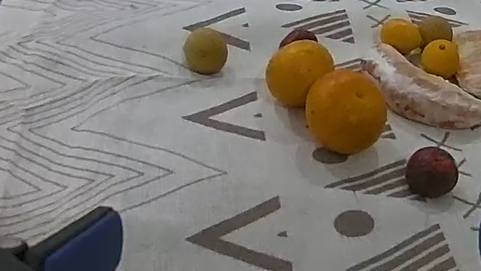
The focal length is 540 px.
The dark red fruit at <431, 173> width (mm)?
27
Need depth of the dark red fruit at <431, 173> from the camera. Give it in mm.
251
depth of the tabletop at <76, 105>
Give it in mm.
288
